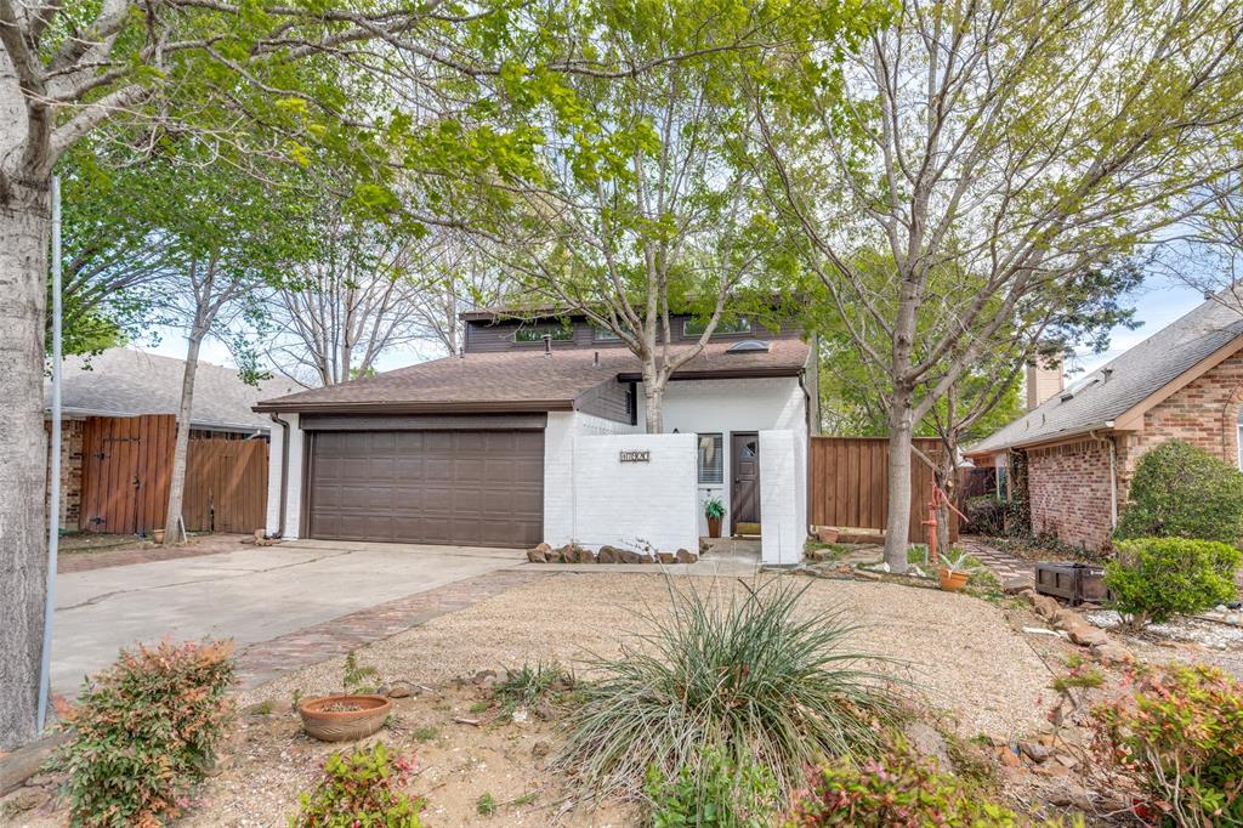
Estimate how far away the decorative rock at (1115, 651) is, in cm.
550.6
